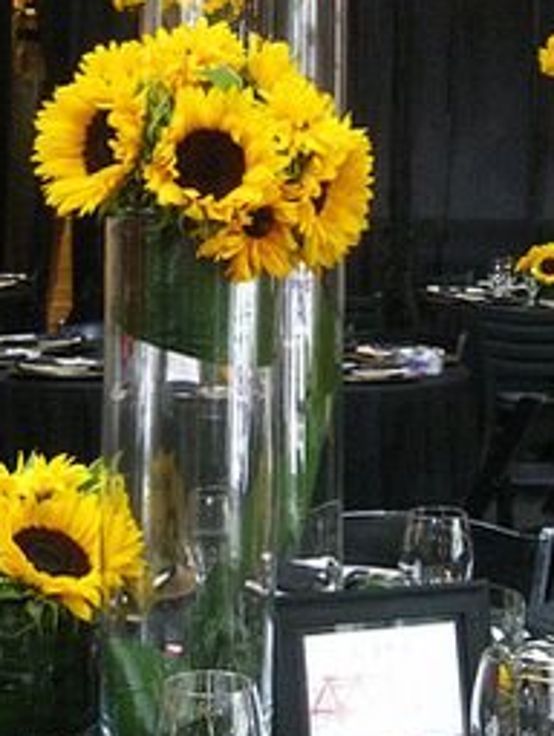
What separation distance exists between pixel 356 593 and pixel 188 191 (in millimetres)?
454

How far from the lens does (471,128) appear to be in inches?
504

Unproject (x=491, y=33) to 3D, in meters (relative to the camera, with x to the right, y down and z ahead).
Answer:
(1.46, -2.27, 12.69)

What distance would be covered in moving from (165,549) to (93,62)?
476 millimetres

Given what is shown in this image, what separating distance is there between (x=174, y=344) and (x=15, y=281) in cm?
801

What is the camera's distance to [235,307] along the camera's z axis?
5.98ft

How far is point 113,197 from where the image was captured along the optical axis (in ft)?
5.85

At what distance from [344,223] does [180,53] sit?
0.77ft

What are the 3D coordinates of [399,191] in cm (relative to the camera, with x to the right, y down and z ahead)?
(83, -119, 1271)

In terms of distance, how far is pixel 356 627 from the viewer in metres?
1.89

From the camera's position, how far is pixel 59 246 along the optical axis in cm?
1304

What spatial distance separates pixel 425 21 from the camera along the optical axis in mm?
12686

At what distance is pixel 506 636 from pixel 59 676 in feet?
1.70

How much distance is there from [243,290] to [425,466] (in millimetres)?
4283

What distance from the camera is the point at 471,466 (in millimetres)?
6665

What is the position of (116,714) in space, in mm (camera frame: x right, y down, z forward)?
(-155, 333, 1848)

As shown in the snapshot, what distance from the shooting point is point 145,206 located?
1.77 metres

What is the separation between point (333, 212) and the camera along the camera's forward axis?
182 centimetres
